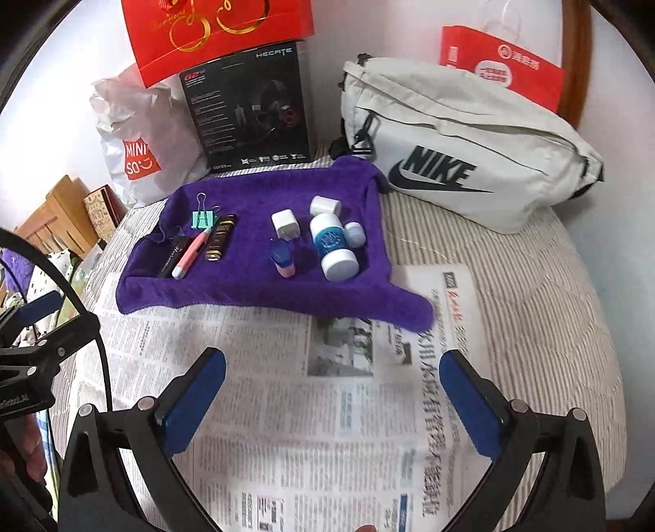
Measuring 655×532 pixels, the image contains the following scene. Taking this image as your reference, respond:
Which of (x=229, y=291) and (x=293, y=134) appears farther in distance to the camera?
(x=293, y=134)

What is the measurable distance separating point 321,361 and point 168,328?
0.629ft

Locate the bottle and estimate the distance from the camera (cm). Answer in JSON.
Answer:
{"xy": [334, 245], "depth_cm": 25.2}

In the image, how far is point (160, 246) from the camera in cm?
30.9

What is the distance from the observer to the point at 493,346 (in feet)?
0.702

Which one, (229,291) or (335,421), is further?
(229,291)

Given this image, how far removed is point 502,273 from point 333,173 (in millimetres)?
270

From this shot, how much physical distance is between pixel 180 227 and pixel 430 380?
400mm

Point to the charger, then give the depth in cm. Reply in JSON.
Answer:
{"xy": [285, 224], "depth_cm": 29.1}

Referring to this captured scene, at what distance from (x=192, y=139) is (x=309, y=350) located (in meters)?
0.441

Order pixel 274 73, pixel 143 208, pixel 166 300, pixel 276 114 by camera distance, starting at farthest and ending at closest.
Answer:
1. pixel 143 208
2. pixel 276 114
3. pixel 274 73
4. pixel 166 300

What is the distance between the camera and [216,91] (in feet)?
0.985

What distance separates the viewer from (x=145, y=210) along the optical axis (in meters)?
0.412

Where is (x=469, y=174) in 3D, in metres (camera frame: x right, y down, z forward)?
(0.170, -0.129, 0.260)

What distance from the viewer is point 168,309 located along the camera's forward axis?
0.269 m

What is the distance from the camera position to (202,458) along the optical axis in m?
0.165

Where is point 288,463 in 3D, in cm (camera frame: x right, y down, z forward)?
(-3.7, 15.5, 16.7)

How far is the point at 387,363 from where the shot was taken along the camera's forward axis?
21.8 cm

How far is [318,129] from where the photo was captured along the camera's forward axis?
45.7 centimetres
